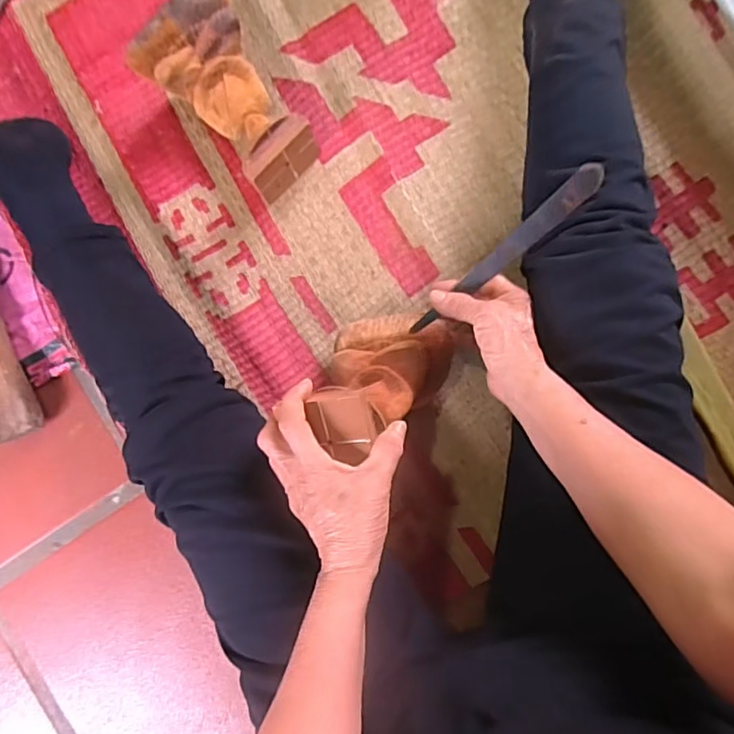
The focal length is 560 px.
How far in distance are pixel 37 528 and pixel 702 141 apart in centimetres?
82.0

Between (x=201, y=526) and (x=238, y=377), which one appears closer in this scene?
(x=201, y=526)

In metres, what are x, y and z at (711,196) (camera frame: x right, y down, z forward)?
(0.344, -0.168, 0.588)

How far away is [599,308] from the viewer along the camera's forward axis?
17.68 inches

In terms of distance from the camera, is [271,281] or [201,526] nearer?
[201,526]

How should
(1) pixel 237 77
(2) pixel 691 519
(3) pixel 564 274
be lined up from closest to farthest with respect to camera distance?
(2) pixel 691 519
(3) pixel 564 274
(1) pixel 237 77

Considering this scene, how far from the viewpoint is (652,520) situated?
0.345 metres

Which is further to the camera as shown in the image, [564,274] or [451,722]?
[564,274]

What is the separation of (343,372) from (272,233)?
18.8 centimetres

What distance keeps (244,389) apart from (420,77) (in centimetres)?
37.9

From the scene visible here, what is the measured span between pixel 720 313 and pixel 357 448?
1.338 ft

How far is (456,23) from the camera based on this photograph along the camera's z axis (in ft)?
2.026

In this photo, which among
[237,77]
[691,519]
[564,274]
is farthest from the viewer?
[237,77]

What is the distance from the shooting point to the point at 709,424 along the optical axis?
1.843 ft

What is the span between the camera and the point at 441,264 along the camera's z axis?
0.603 meters

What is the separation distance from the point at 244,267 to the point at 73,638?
1.541ft

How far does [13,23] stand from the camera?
2.128 feet

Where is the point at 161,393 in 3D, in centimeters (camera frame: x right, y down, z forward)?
(-18.3, 2.5, 49.7)

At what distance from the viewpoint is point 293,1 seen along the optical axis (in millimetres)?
631

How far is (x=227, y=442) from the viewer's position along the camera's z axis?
499mm

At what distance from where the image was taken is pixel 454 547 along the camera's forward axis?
588 mm

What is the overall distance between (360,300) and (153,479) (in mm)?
282

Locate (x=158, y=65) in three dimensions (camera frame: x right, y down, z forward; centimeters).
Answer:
(-19.7, -28.3, 55.7)
